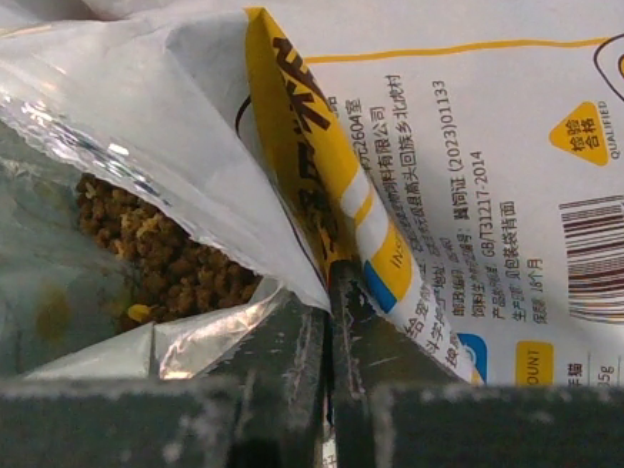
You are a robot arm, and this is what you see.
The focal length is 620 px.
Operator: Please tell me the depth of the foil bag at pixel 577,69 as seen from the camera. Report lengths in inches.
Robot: 5.6
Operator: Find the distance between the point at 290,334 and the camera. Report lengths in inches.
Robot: 3.8
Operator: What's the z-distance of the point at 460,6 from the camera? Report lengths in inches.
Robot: 5.7
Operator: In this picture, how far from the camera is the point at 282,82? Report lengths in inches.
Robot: 4.3
